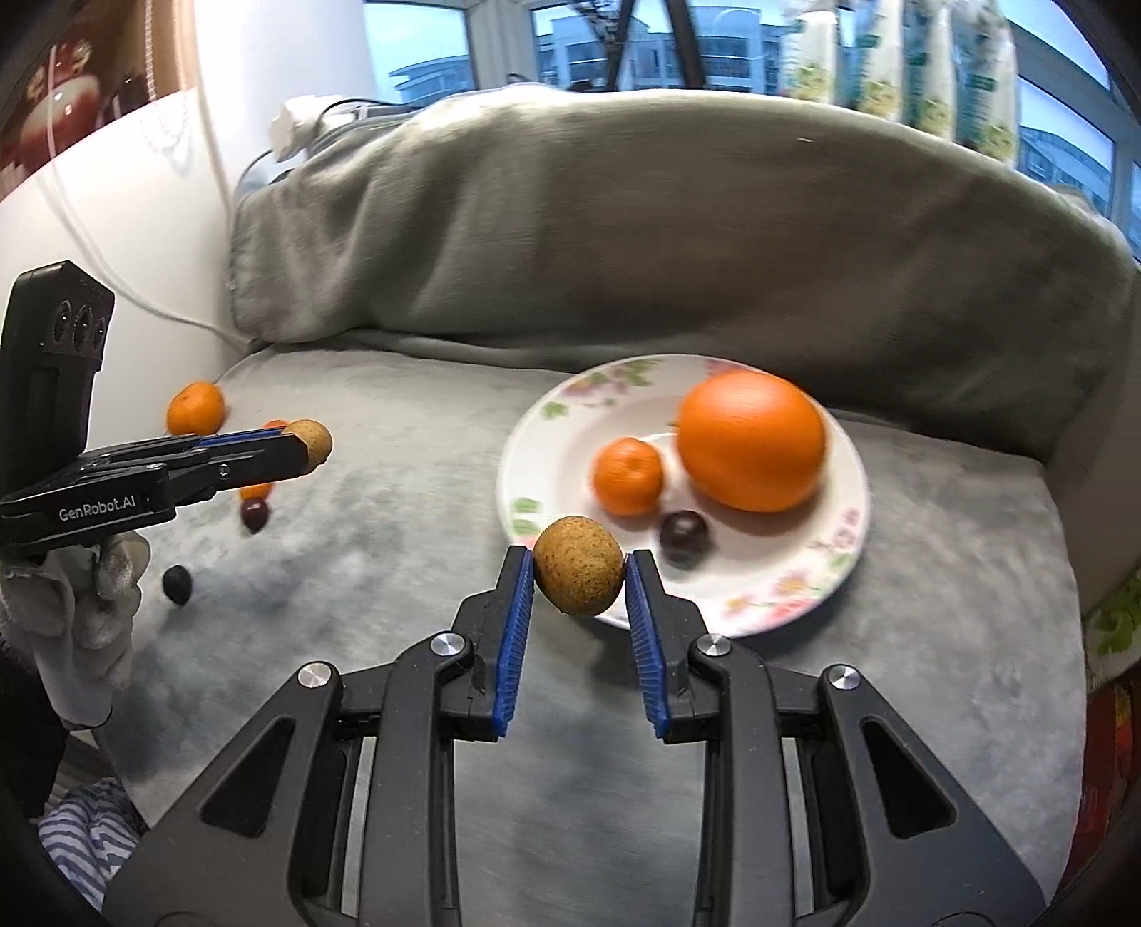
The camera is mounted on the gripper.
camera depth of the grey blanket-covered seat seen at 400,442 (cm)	28.2
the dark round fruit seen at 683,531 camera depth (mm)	185
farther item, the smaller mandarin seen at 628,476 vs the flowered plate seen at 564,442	flowered plate
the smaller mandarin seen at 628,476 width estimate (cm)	3.4
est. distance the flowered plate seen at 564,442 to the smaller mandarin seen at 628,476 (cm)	5.2
